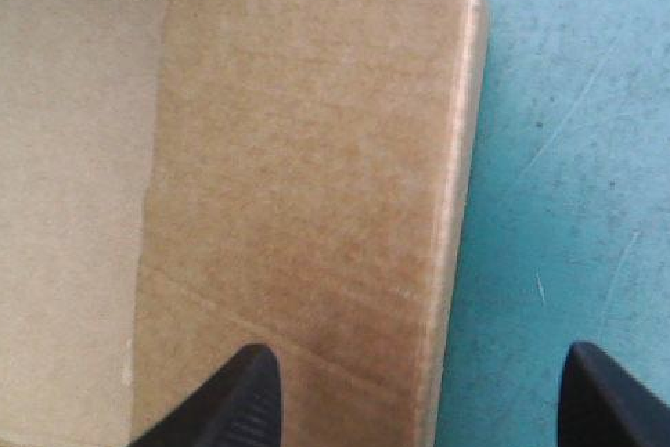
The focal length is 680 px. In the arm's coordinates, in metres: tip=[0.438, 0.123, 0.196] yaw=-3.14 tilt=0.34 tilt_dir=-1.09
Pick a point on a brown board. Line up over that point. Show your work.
Brown board: pixel (310, 190)
Where the gripper would land: (424, 370)
Gap right in the picture: about -0.028 m
Gap up in the picture: about 0.035 m
Picture right, in the arm's axes = (cos(yaw), sin(yaw)) = (cos(-3.14), sin(-3.14)) = (-1.000, -0.002)
Picture up, in the arm's axes = (-sin(yaw), cos(yaw)) = (0.002, -1.000)
Move = gap right * picture right + gap up * picture up = -0.028 * (-1.000, -0.002) + 0.035 * (0.002, -1.000) = (0.028, -0.035) m
Target = tip + move = (0.438, 0.123) + (0.028, -0.035) = (0.466, 0.088) m
Distance to move = sqrt(0.028^2 + (-0.035)^2) = 0.045 m
Lined up before moving (within 0.02 m)? 0.045 >= 0.02, so no
